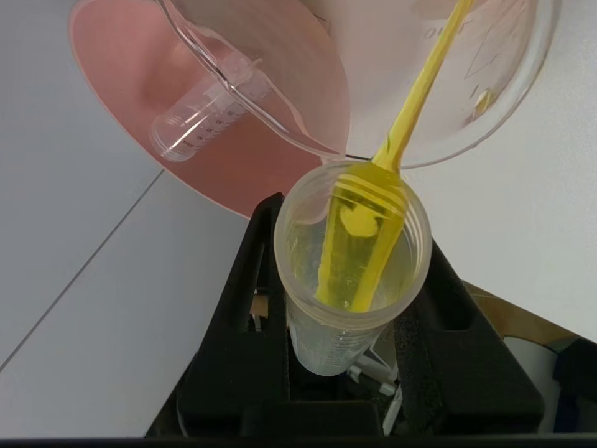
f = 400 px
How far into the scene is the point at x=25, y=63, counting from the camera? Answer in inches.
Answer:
9.6 inches
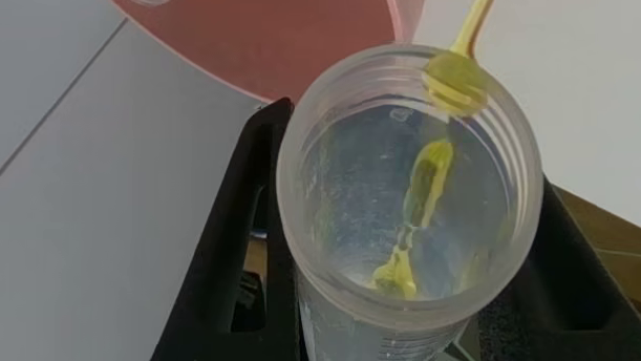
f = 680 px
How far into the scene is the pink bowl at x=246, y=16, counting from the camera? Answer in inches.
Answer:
10.9 inches
